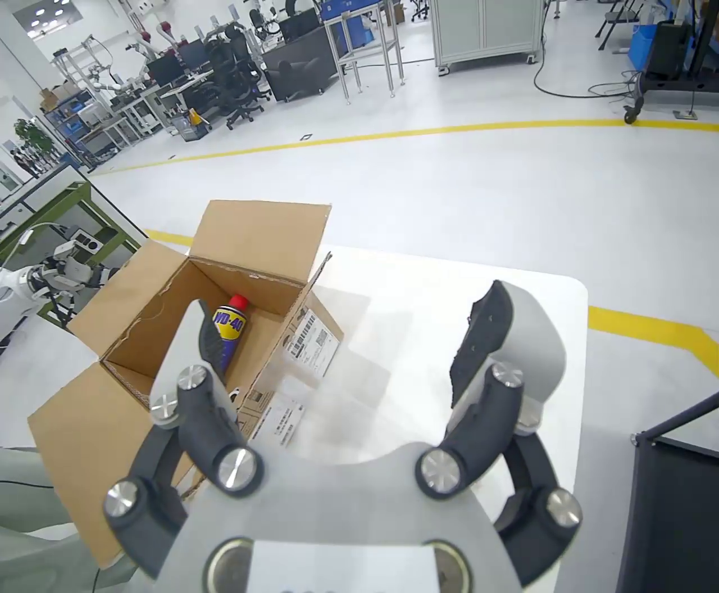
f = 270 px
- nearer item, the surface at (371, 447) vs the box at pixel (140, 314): surface at (371, 447)
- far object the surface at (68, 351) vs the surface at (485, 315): surface at (68, 351)
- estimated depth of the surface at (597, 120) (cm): 156.4
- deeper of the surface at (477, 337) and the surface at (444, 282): surface at (444, 282)
